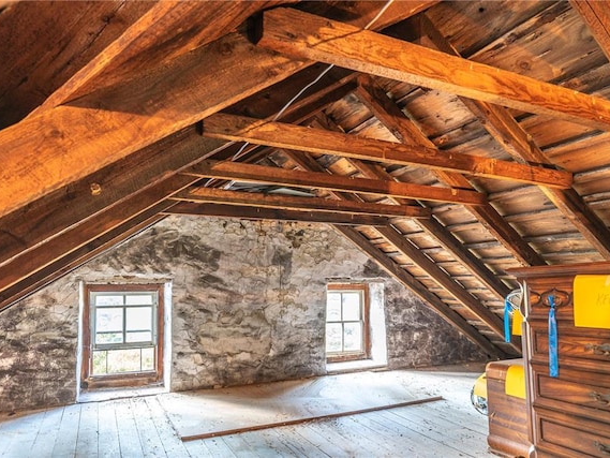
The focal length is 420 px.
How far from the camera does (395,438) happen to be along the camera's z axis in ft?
10.7

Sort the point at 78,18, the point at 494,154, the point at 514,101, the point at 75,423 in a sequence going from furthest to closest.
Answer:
the point at 75,423, the point at 494,154, the point at 514,101, the point at 78,18

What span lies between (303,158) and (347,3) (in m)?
2.71

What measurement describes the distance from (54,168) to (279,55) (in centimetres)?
62

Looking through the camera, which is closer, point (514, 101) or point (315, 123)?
point (514, 101)

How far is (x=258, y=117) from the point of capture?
201cm

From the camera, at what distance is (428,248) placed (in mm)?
4641

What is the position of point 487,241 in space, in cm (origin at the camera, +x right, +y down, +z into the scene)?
(173, 12, 395)

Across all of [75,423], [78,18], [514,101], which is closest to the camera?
[78,18]

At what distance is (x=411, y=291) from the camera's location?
5.67 metres

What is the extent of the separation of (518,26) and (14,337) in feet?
15.4

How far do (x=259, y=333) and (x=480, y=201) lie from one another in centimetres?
285

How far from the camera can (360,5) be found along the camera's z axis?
1246 millimetres

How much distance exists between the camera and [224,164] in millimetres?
2541

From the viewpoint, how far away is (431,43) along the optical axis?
7.10 feet

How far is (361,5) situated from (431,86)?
13.2 inches

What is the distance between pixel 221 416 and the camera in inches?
145

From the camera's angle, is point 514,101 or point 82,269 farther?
point 82,269

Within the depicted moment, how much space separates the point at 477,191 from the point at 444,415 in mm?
2032

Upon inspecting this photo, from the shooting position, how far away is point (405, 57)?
4.15 ft

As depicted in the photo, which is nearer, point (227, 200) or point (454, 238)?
point (227, 200)

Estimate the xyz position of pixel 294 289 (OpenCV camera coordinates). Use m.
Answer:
(-0.13, 0.73, 5.09)

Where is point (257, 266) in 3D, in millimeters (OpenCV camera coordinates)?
(-552, 442, 4950)
